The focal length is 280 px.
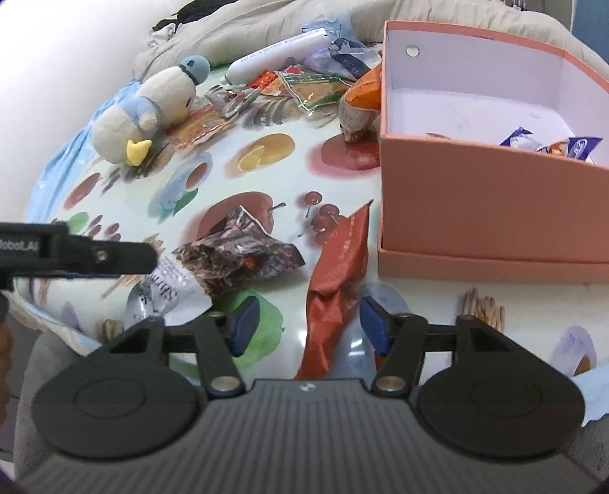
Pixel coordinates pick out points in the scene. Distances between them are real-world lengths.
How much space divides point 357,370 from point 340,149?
0.244 metres

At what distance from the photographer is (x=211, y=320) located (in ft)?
0.296

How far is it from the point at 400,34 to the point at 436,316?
383 millimetres

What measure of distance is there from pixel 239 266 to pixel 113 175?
0.410 metres

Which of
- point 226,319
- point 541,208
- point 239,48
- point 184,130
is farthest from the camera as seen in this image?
point 239,48

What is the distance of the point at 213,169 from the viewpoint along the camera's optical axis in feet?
1.138

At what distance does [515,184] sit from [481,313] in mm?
105

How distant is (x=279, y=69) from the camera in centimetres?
48.5

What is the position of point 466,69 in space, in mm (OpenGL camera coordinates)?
(243, 255, -330)

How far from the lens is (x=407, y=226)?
0.162 metres

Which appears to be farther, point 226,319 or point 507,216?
point 507,216

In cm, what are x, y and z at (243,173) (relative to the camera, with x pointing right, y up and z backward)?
(-7.8, 7.4, -32.7)

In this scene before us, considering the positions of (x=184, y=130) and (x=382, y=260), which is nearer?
(x=382, y=260)

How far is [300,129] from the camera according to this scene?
0.366 meters

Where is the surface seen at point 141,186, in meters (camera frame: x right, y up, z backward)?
(-0.251, 0.073, -0.368)

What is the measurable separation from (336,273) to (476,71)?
1.346 ft

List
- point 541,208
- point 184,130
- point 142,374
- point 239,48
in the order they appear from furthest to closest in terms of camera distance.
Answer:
1. point 239,48
2. point 184,130
3. point 541,208
4. point 142,374

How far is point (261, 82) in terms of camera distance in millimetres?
466

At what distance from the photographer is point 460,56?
318mm

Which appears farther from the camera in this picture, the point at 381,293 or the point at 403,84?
the point at 403,84

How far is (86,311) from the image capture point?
0.239m

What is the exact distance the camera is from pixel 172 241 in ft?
0.908

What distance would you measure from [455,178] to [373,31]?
643 millimetres
